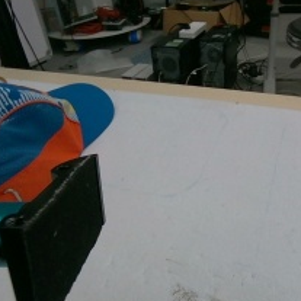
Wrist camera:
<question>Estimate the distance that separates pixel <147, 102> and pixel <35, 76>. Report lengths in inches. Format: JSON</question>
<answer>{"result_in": 10.3}</answer>
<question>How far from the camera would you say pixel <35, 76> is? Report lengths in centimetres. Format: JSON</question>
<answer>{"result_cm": 61.9}</answer>
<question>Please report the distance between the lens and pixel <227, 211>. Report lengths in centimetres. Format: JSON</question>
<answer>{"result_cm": 27.4}</answer>
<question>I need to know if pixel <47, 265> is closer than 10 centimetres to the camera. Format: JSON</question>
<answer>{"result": true}</answer>
